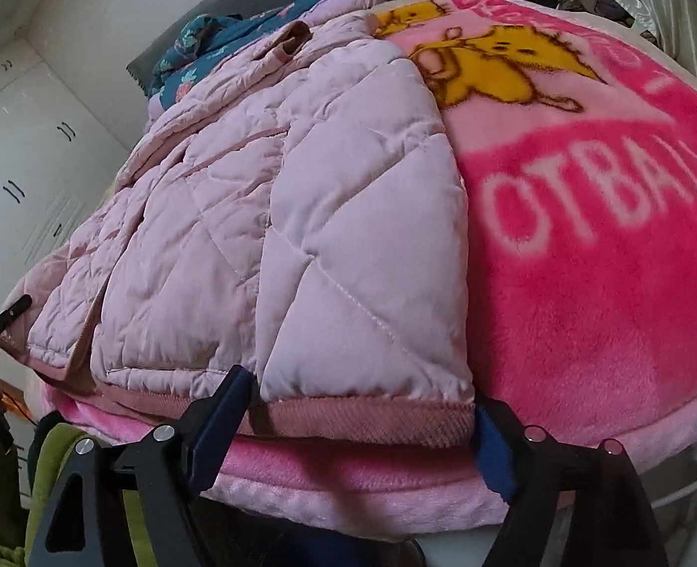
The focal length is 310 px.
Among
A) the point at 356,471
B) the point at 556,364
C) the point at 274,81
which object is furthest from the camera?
the point at 274,81

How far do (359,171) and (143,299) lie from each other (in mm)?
130

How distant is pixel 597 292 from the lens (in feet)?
0.28

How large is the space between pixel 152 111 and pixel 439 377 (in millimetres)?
1978

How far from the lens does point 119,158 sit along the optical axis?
2163mm

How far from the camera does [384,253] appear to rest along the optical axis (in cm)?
9.9

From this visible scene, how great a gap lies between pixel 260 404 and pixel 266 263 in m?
0.06

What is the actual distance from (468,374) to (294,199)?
0.10m

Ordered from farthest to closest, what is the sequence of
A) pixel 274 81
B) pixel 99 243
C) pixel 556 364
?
1. pixel 99 243
2. pixel 274 81
3. pixel 556 364

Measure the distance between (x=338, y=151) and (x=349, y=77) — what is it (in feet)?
0.30

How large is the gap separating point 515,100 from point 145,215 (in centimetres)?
32.0

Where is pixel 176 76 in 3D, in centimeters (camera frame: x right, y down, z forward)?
(-90.3, -110.3, 113.8)

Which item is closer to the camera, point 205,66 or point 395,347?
point 395,347

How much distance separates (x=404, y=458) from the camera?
0.10 metres

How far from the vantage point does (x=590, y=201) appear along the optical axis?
97 mm

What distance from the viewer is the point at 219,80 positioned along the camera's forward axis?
0.34 metres

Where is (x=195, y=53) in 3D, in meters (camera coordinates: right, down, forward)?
(-0.810, -1.235, 1.120)

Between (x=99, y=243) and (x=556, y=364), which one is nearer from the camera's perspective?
(x=556, y=364)

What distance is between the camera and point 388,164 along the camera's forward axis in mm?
121

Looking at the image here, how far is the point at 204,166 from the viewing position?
0.20m

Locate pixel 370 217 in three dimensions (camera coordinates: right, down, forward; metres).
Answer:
(0.008, -0.024, 0.109)

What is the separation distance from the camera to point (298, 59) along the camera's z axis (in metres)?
0.29

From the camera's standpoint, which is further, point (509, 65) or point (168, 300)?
point (509, 65)
